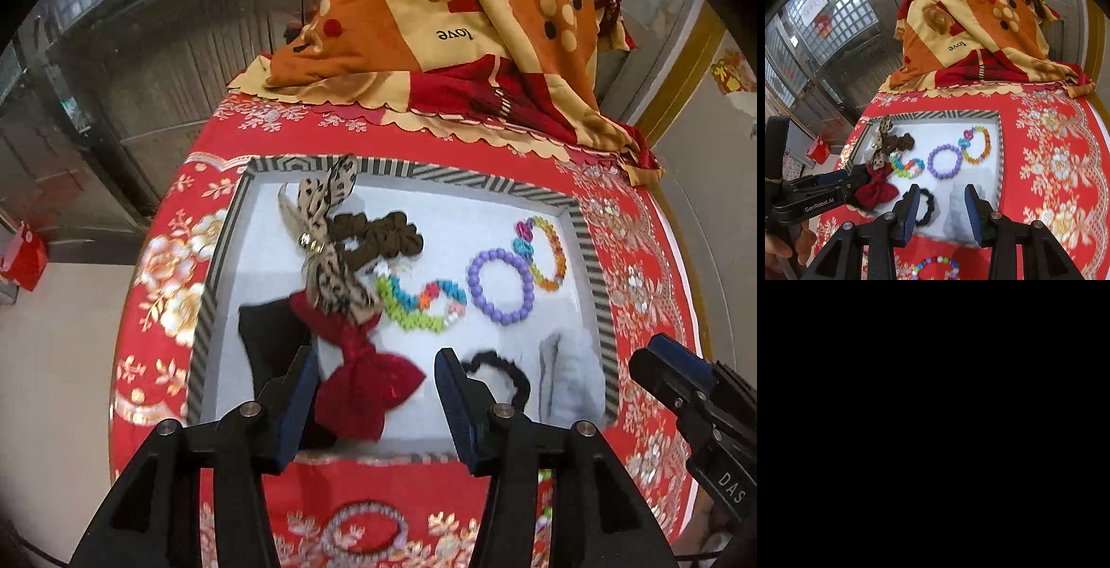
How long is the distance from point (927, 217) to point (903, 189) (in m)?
0.08

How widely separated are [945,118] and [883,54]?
0.62 m

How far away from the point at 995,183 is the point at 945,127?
155 millimetres

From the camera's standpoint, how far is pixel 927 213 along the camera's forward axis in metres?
0.19

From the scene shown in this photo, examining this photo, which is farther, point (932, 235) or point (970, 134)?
point (970, 134)

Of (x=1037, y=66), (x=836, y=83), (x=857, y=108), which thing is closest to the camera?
(x=1037, y=66)

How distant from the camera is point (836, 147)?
1.89m

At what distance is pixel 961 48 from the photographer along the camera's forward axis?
0.39m

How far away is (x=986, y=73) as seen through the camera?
35.3cm

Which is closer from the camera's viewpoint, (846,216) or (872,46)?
(846,216)

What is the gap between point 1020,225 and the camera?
63mm

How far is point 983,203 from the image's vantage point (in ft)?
0.29

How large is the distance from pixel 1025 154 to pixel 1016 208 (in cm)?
10.0

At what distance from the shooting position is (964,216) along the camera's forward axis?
158mm

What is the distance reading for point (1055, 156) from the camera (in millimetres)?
196

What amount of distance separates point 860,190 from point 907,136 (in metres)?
0.15

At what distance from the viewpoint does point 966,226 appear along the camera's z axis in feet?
0.49

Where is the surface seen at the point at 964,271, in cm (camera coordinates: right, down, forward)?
(3.9, 19.1, 13.9)

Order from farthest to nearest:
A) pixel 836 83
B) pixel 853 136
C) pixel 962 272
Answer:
1. pixel 836 83
2. pixel 853 136
3. pixel 962 272

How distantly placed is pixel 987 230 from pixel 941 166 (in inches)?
7.53

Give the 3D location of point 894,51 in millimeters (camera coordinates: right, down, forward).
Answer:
(-223, -465, 618)

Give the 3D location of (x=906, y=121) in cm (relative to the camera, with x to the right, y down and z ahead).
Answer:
(-7.4, -4.6, 33.9)

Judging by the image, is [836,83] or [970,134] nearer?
[970,134]
